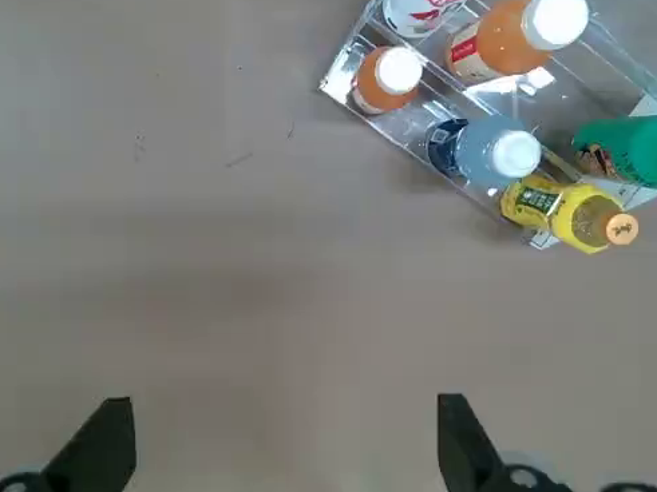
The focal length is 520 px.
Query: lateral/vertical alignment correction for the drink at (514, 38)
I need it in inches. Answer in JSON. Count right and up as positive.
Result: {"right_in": 6.0, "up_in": 6.3}
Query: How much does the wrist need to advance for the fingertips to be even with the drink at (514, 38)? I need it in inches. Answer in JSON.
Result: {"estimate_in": 9.8}
